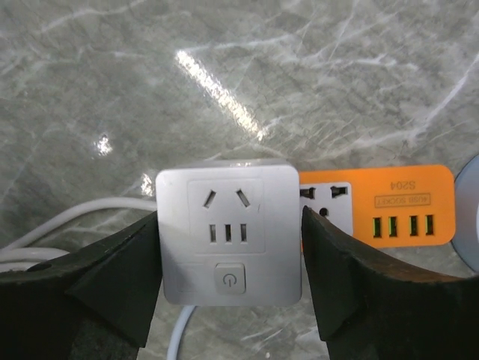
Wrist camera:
> If depth is the z coordinate along the optical axis, pointing away from the lens, is the depth of the white cube adapter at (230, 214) higher than that of the orange socket strip?
No
> When the white cube adapter is spotted before the orange socket strip during a straight side-to-side glance across the photo, toward which side, right or left, is the glance moving?
Right
> When the wrist drifts right in the image from above the white cube adapter, is it going away from or toward the orange socket strip?
Toward
